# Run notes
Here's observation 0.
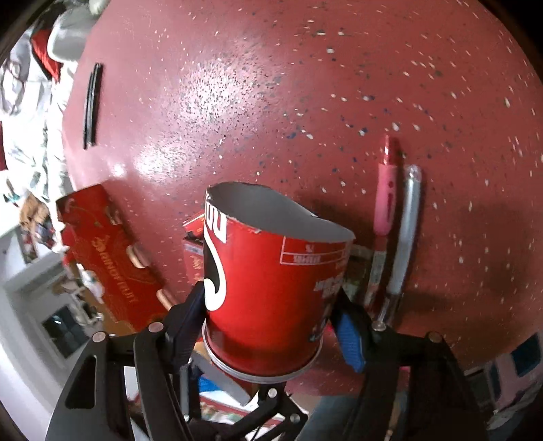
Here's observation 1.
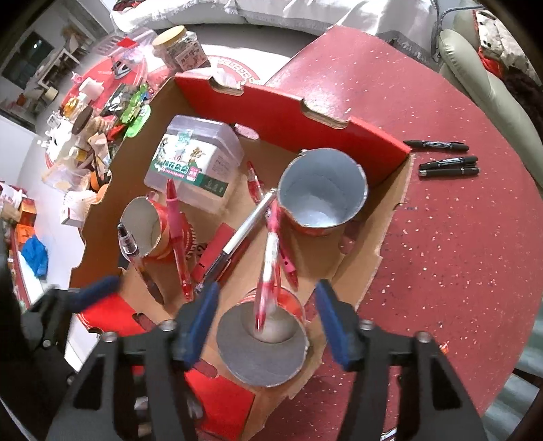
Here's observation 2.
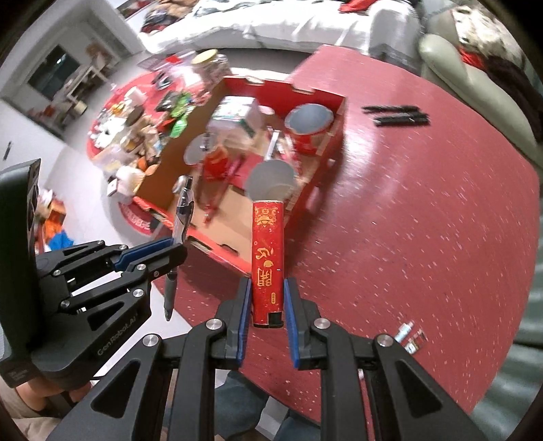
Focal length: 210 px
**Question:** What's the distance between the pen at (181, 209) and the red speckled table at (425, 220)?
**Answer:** Estimated: 32.2 cm.

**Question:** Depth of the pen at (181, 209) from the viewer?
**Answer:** I'd say 16.3 cm.

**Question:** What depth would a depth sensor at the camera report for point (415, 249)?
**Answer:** About 24.9 cm from the camera.

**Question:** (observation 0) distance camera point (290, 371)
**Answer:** It's 8.3 cm away.

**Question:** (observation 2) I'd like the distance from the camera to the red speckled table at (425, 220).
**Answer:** About 25.5 cm.

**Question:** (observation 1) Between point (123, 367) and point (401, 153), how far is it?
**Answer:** My estimate is 22.8 cm.

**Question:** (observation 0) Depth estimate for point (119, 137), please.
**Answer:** About 18.0 cm.

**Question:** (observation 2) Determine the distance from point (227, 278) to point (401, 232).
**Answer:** That's roughly 27.4 cm.

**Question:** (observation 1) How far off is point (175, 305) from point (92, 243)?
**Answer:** Estimated: 12.6 cm.

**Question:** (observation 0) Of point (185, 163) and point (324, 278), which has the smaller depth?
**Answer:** Point (324, 278) is closer.

